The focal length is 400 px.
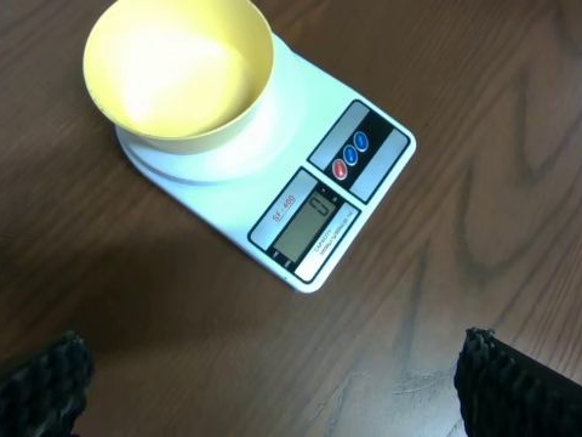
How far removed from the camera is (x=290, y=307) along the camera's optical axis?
279 millimetres

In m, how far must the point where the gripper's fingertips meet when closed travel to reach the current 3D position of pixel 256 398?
0.19

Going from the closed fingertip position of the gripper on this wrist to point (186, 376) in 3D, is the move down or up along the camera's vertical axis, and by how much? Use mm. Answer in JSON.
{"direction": "down", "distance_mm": 72}

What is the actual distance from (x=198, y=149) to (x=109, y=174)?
0.306ft

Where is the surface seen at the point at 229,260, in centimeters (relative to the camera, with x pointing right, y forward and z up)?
(-4.5, 28.7, -3.0)

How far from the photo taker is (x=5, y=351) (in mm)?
259

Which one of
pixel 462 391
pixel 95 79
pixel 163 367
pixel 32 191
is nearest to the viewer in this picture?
pixel 462 391

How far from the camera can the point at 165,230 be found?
0.29 meters

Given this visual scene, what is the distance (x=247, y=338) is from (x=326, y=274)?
0.07 m

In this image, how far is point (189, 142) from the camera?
9.37 inches

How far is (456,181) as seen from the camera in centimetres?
31.7

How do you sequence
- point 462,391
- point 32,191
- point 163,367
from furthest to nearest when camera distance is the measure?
point 32,191 → point 163,367 → point 462,391

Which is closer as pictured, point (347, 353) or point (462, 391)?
point (462, 391)

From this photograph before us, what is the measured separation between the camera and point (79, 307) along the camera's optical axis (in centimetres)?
27.0

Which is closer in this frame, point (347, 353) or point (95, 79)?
point (95, 79)

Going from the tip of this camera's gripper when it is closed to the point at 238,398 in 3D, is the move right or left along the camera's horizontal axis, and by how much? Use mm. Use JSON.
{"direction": "left", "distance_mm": 31}

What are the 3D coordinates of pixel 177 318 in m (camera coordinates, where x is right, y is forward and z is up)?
(-0.079, 0.272, -0.070)

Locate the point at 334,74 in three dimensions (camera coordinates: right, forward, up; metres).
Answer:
(0.037, 0.342, 0.125)

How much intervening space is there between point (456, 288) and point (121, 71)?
0.28 metres

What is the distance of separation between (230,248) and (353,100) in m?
0.15

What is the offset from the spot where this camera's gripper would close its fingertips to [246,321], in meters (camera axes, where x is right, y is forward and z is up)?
(-0.027, 0.179, -0.038)

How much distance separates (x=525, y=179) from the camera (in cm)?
32.2

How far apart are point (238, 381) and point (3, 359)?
0.16 metres

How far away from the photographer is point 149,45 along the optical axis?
0.925 ft

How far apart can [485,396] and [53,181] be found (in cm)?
31.7

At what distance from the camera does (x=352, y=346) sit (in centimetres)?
27.3

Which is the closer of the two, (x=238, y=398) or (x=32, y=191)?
(x=238, y=398)
